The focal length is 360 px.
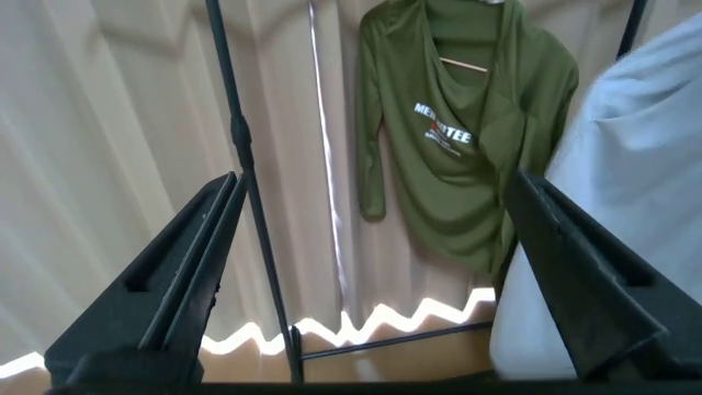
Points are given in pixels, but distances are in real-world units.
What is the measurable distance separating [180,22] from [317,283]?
0.813m

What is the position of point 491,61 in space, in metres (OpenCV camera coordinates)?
(0.258, -0.240, 0.632)

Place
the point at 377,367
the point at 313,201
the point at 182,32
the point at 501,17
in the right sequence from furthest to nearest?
the point at 377,367, the point at 313,201, the point at 182,32, the point at 501,17

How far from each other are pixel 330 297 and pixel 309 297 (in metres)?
0.083

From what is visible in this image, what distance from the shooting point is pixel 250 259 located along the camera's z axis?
105.7cm

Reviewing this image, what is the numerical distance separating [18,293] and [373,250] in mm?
1052

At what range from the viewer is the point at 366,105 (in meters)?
0.844

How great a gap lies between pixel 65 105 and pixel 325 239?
27.28 inches

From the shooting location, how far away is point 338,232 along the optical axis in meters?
1.030

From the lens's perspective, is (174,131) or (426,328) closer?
(174,131)

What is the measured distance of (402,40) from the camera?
715 millimetres

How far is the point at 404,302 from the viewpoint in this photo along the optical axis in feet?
4.117

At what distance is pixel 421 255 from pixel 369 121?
1.658 feet

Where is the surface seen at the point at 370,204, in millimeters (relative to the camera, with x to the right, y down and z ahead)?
(67, 19, 1004)

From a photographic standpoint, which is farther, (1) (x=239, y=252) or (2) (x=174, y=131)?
(1) (x=239, y=252)

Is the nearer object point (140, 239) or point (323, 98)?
point (323, 98)

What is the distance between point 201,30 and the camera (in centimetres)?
70.2

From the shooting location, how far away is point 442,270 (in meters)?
1.214

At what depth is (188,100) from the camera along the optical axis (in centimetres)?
82.2

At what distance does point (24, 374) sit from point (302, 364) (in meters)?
0.976

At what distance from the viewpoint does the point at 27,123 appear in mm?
762

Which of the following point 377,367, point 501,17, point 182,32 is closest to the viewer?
point 501,17

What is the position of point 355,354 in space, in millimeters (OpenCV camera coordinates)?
(34, 532, 1214)
